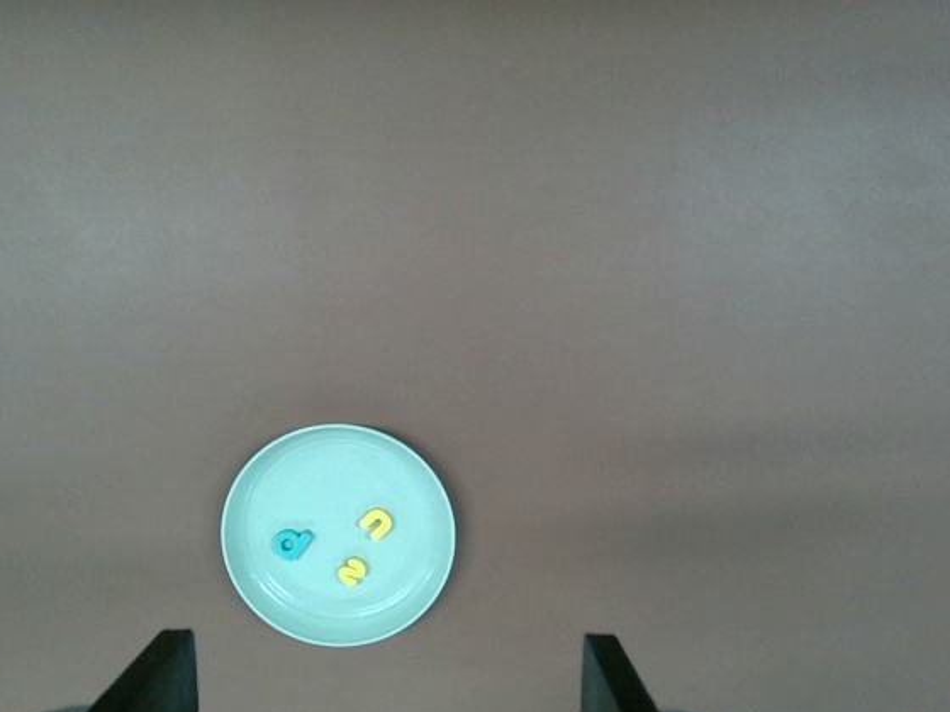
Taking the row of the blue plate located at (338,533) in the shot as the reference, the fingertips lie below it.
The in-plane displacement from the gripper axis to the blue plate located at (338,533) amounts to 7.3 cm to the left and 9.6 cm down.
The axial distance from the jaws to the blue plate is 40.6 cm.
